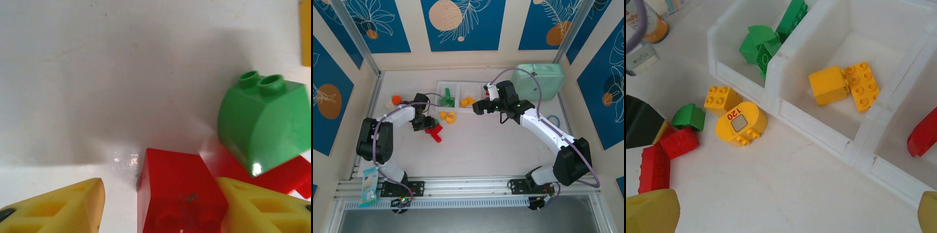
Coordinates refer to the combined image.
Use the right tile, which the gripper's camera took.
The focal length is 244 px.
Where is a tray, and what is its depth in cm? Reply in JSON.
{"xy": [812, 129], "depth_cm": 26.9}
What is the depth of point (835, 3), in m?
0.28
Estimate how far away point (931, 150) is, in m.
0.26
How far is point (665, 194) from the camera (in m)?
0.09
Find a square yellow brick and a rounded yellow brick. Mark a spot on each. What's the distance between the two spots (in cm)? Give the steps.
Square yellow brick: at (723, 98), depth ~ 31.8 cm
Rounded yellow brick: at (741, 124), depth ~ 30.3 cm
Difference in the image plane ~ 4.4 cm
Depth difference = 31.8 - 30.3 = 1.5 cm
Distance = sqrt(difference in the image plane**2 + depth difference**2) = sqrt(4.4**2 + 1.5**2) = 4.6 cm
